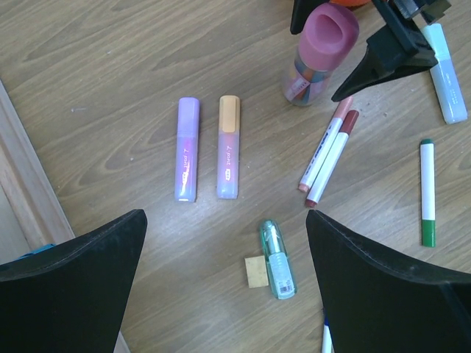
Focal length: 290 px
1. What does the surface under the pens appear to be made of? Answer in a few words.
Wood or wood-look laminate
2. Looking at the orange-capped highlighter at (229, 157), how wide is it? In m, please.
Just about 0.023 m.
3. Is the tan eraser at (257, 271)'s width bigger than 0.0097 m? Answer yes or no.
yes
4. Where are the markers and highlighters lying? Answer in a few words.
On a brown wood-grain surface
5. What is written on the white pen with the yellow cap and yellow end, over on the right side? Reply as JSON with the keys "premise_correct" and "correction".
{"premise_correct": false, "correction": "The white pen on the right side has a green cap and a green end, not yellow ones."}
6. What's the span of the orange-capped highlighter at (229, 157) along its longest direction? In m, please.
Around 0.116 m long.
